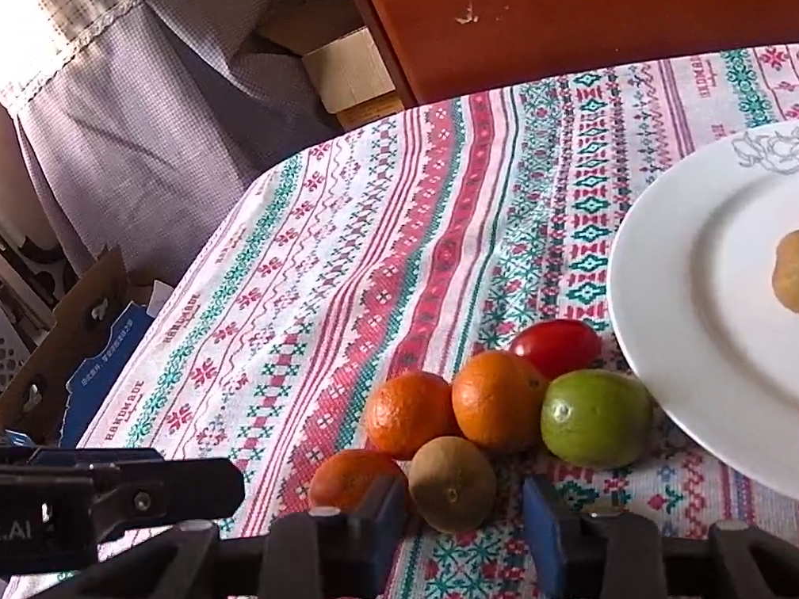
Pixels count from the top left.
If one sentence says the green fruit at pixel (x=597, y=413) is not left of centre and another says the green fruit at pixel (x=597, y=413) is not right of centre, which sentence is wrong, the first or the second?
The second.
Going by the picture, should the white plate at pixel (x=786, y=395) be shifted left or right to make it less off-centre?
Left.
